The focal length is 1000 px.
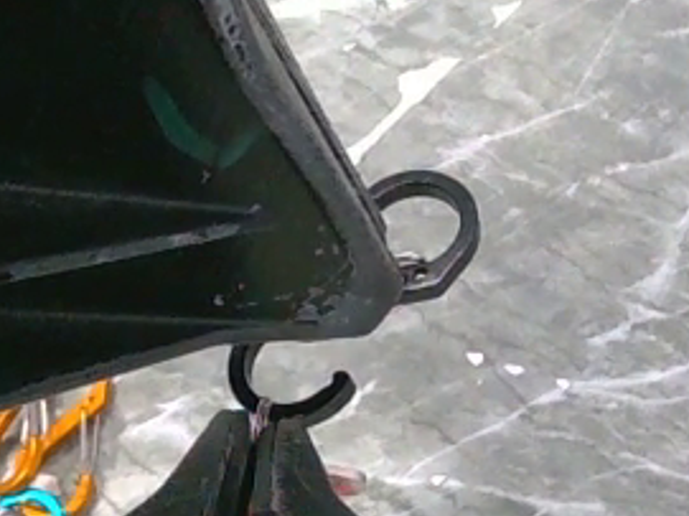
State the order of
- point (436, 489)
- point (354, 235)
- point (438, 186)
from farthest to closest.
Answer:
point (436, 489), point (438, 186), point (354, 235)

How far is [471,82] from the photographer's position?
1.027 feet

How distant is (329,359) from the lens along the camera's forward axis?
276mm

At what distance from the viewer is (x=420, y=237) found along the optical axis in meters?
0.29

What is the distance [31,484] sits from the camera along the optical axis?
0.26 metres

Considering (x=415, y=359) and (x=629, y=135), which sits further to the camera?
(x=629, y=135)

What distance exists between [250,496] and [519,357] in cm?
17.3

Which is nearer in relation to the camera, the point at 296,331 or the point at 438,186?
the point at 296,331

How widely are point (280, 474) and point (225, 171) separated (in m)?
0.04

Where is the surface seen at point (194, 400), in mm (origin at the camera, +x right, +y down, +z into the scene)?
(-41, 39, 273)

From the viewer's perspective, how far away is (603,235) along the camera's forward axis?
11.31 inches

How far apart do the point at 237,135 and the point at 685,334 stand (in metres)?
0.19

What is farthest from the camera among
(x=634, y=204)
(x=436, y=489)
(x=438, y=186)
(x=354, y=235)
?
(x=634, y=204)

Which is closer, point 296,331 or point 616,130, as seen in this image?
point 296,331

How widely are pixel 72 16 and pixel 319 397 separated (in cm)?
7.6

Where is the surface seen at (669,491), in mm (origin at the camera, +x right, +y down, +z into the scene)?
(83, 60, 255)

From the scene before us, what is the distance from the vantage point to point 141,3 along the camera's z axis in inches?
3.83

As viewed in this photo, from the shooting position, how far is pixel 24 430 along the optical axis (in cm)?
26.0

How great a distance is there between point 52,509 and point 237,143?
0.558ft

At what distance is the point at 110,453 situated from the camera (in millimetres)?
268

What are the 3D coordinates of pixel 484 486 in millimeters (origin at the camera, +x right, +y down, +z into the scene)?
(36, 59, 258)

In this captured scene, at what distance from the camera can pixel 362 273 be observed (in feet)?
0.47

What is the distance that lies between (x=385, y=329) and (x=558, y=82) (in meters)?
0.10
